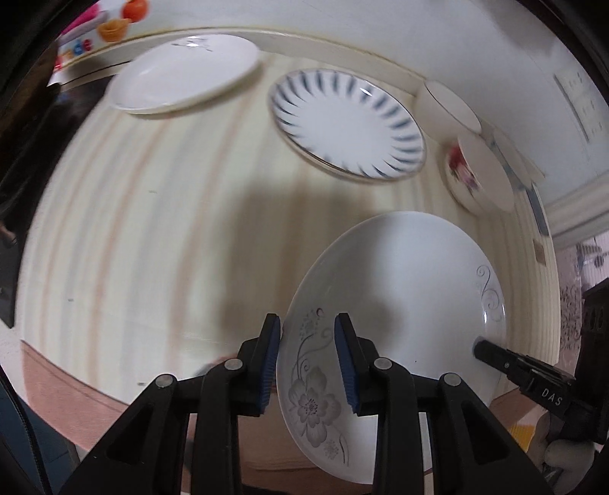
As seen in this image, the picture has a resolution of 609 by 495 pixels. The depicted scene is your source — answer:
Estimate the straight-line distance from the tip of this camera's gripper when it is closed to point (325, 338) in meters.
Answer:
0.021

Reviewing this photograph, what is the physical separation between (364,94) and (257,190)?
206mm

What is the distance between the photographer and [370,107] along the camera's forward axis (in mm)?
258

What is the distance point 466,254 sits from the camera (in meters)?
0.164

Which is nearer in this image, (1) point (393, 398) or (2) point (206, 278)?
(1) point (393, 398)

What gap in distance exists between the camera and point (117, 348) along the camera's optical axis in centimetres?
13.5

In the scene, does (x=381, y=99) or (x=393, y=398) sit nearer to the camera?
(x=393, y=398)

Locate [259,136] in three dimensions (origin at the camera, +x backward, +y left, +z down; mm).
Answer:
(-210, 47, -123)

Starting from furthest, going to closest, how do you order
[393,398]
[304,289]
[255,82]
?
[255,82] > [304,289] > [393,398]

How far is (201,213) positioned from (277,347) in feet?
0.434

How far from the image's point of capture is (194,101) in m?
0.190

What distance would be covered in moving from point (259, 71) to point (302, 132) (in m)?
0.138

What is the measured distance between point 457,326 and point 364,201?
14.8cm

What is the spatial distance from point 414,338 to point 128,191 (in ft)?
0.945

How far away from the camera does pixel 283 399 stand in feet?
0.351

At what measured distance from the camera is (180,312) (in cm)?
15.7

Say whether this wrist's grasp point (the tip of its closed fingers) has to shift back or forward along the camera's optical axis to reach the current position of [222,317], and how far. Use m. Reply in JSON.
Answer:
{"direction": "forward", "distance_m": 0.034}

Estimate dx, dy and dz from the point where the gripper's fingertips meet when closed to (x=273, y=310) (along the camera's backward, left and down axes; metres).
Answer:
(-0.044, 0.025, 0.005)

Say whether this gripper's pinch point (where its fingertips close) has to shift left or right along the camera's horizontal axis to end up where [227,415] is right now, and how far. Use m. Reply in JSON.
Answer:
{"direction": "left", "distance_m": 0.022}

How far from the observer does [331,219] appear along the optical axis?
204 mm

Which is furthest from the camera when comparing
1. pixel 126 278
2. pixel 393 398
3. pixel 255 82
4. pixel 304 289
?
pixel 255 82

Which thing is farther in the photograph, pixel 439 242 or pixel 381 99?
pixel 381 99

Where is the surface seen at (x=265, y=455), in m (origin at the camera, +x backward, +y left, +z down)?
(-0.140, 0.034, 0.163)

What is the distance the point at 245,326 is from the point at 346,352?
0.098 metres

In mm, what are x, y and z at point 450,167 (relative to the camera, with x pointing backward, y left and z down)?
(-226, -175, -110)

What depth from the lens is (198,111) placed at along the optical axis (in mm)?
203

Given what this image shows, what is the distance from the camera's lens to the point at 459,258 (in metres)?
0.166
